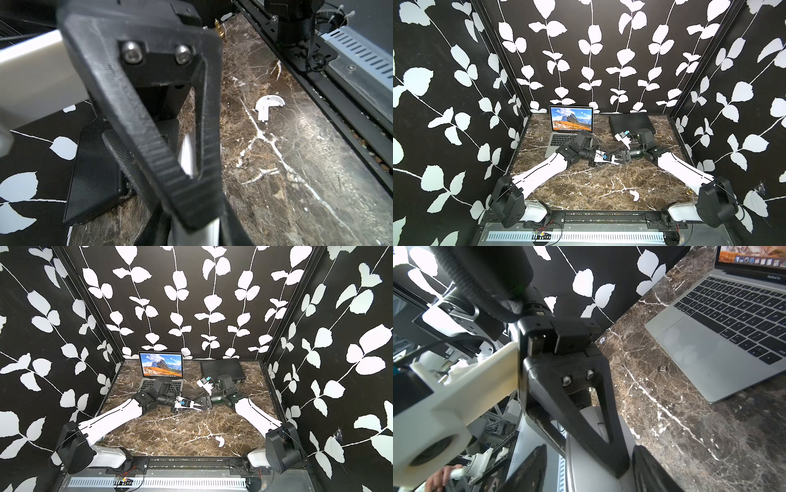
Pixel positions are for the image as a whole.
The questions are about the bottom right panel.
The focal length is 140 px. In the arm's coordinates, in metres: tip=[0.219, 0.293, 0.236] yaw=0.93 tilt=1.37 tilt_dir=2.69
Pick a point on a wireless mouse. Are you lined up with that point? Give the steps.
Wireless mouse: at (590, 469)
Spot straight below the gripper: (588, 451)
Gap right in the picture ≈ 0.005 m
Gap up in the picture ≈ -0.012 m
Picture right, in the arm's axes = (cos(yaw), sin(yaw)) = (cos(0.93), sin(0.93)) = (0.598, 0.802)
Picture up, in the arm's axes = (-sin(yaw), cos(yaw)) = (-0.802, 0.598)
Move = gap right × picture right + gap up × picture up = 0.005 × (0.598, 0.802) + (-0.012) × (-0.802, 0.598) = (0.013, -0.003) m
Target = tip + move = (0.219, 0.293) + (0.013, -0.003) = (0.232, 0.290) m
Distance to move = √(0.013² + (-0.003)²) = 0.013 m
Lined up (within 0.02 m)? 0.013 < 0.02, so yes
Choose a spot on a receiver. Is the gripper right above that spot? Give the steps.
Receiver: at (662, 369)
Spot straight below the gripper: (588, 451)
Gap right in the picture ≈ 0.051 m
Gap up in the picture ≈ 0.223 m
Picture right, in the arm's axes = (cos(yaw), sin(yaw)) = (cos(0.93), sin(0.93)) = (0.598, 0.802)
Picture up, in the arm's axes = (-sin(yaw), cos(yaw)) = (-0.802, 0.598)
Move = gap right × picture right + gap up × picture up = 0.051 × (0.598, 0.802) + 0.223 × (-0.802, 0.598) = (-0.148, 0.174) m
Target = tip + move = (0.219, 0.293) + (-0.148, 0.174) = (0.071, 0.467) m
Distance to move = √((-0.148)² + 0.174²) = 0.228 m
Lined up (within 0.02 m)? 0.228 ≥ 0.02, so no
